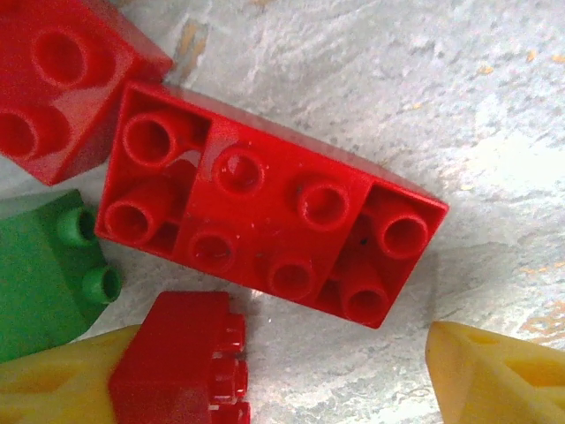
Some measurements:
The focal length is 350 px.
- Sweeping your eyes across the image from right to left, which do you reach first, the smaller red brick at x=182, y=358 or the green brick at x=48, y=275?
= the smaller red brick
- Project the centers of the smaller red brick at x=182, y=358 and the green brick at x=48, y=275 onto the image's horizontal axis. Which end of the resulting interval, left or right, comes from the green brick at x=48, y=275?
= left
